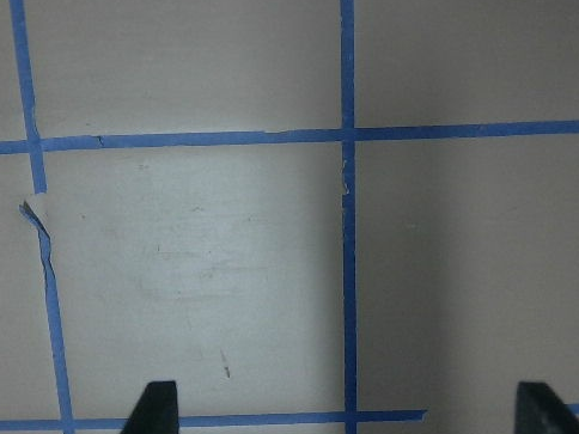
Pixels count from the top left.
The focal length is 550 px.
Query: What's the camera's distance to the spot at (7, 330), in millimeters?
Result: 470 millimeters
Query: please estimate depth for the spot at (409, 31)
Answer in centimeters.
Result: 40.5 centimeters
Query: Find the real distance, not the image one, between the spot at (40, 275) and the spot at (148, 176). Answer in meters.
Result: 0.124 meters
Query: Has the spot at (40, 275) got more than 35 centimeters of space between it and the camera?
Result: yes
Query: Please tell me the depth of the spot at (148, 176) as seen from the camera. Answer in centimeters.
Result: 43.6 centimeters
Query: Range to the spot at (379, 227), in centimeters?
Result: 44.2 centimeters
